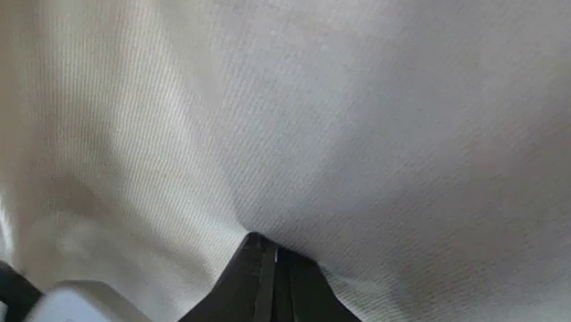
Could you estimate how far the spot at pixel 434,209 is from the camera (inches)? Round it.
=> 4 inches
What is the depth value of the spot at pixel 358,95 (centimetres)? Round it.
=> 10 centimetres
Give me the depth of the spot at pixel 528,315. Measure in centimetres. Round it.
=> 12 centimetres
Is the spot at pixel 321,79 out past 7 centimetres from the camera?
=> Yes
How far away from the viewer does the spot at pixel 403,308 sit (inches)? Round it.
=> 5 inches
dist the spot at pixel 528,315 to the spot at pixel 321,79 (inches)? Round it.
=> 2 inches
